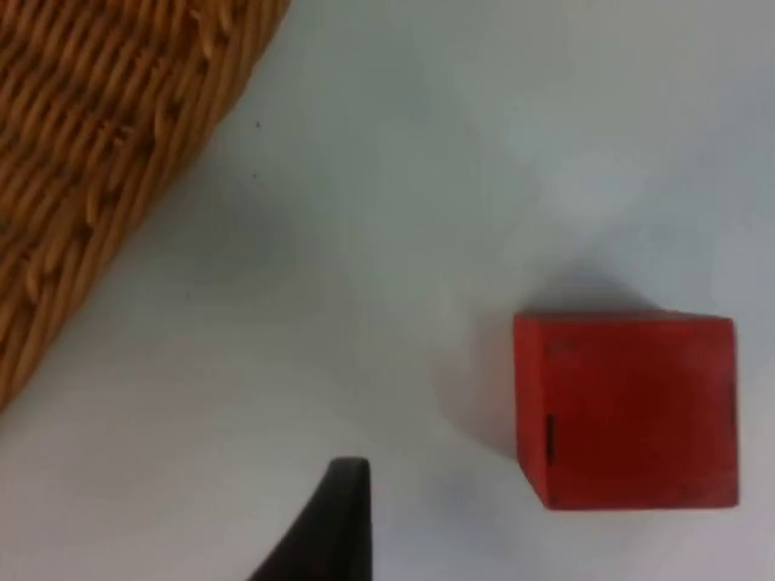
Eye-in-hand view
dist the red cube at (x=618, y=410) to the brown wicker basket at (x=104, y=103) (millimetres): 169
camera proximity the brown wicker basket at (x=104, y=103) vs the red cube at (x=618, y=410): red cube
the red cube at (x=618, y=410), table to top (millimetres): 48
